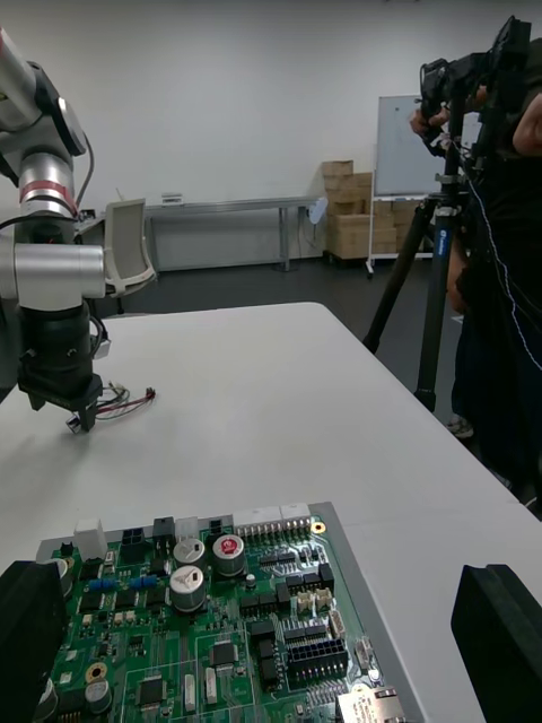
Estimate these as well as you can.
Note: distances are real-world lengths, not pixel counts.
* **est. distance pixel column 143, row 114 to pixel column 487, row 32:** 11.9 feet.
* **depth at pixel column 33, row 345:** 1.8 feet.
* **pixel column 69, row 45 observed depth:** 13.4 feet.
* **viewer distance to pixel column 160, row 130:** 14.5 feet.
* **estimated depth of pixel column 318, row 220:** 16.2 feet.
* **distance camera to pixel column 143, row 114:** 14.3 feet.
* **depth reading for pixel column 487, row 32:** 14.9 feet.
